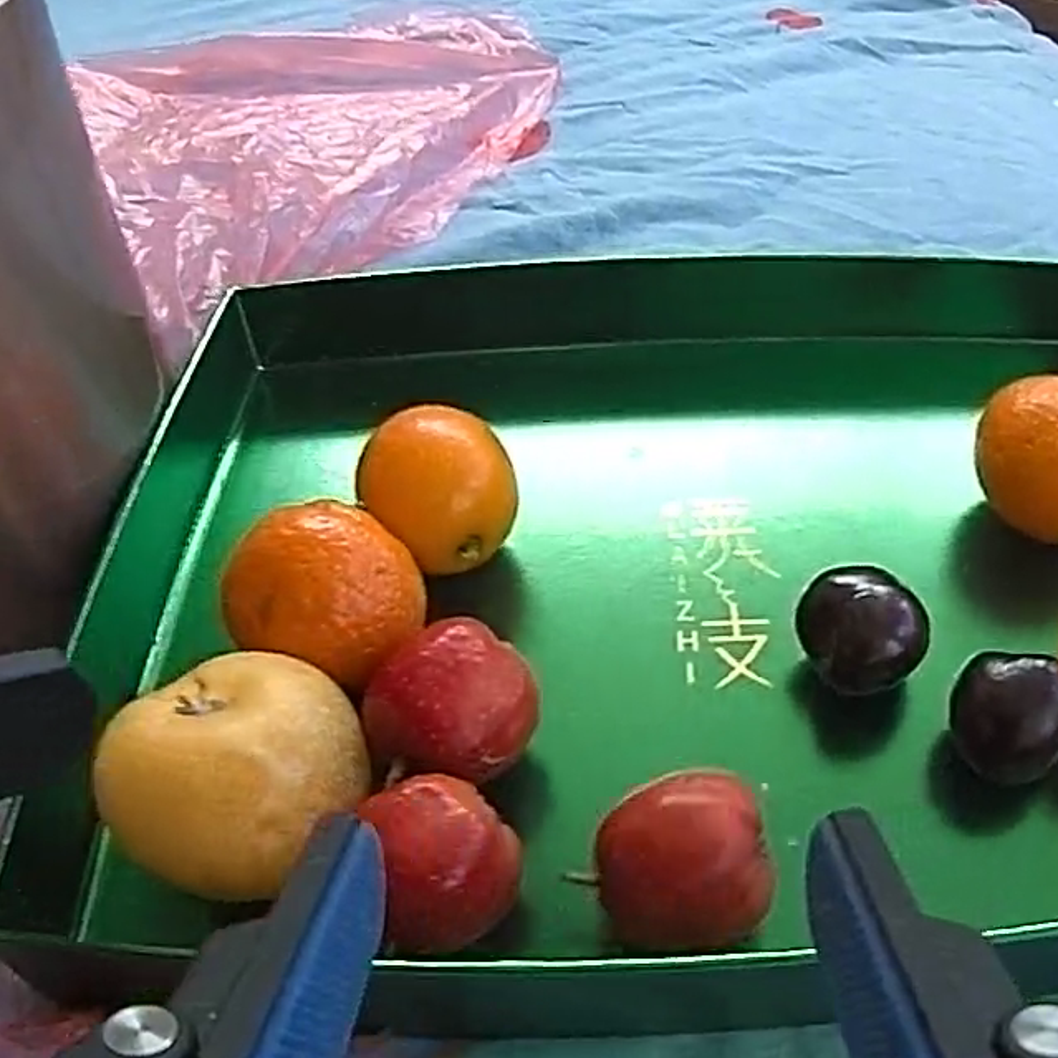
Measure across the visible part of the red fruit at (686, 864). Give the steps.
True size ≈ 3.2 cm
Opposite edges: (594, 889), (767, 844)
Size in the image = √((767 − 594)² + (889 − 844)²) = 179 px
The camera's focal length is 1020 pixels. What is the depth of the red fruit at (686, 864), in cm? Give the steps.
Depth = focal length × true size ÷ size in the image = 1020 × 3.2 ÷ 179 = 18.2 cm
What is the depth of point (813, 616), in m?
0.218
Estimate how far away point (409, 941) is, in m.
0.178
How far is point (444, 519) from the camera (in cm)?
23.5
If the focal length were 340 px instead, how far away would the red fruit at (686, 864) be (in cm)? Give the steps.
Depth = focal length × true size ÷ size in the image = 340 × 3.2 ÷ 179 = 6.1 cm
